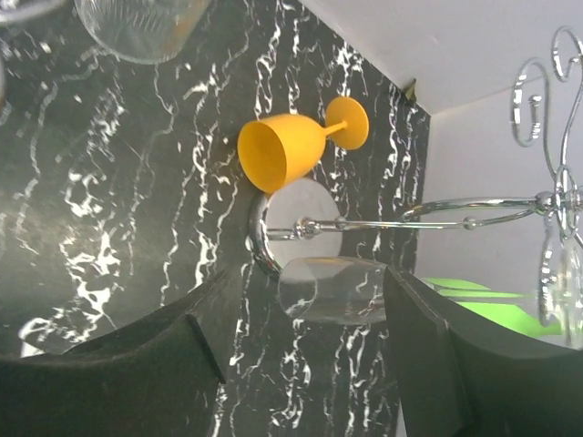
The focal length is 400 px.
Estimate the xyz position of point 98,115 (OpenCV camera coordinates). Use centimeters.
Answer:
(-18.5, -9.9, 39.1)

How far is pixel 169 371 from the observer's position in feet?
0.288

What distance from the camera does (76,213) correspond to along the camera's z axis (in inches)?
14.60

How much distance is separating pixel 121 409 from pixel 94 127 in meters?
0.377

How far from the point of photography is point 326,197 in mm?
544

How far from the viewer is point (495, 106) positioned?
0.678 meters

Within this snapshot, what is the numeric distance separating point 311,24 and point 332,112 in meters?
0.145

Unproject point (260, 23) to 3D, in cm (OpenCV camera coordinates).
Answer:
(-4.0, -25.9, 52.7)

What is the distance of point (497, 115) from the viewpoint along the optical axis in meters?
0.668

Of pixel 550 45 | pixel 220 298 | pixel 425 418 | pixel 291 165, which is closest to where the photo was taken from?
pixel 425 418

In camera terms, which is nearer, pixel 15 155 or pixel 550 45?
pixel 15 155

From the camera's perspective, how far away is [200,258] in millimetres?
442

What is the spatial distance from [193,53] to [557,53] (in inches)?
21.04

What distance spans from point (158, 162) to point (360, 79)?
1.248ft

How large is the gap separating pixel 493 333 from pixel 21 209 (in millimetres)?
382

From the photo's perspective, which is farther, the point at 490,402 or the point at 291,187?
the point at 291,187

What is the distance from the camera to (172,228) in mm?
426

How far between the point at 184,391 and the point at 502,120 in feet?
2.350

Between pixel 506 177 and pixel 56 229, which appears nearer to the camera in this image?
pixel 56 229

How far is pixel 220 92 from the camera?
480mm

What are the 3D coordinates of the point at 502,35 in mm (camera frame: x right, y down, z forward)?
(317, -276, 571)

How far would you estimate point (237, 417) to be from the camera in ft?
1.476

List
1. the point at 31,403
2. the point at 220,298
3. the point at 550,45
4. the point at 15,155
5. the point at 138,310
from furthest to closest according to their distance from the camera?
1. the point at 550,45
2. the point at 138,310
3. the point at 15,155
4. the point at 220,298
5. the point at 31,403
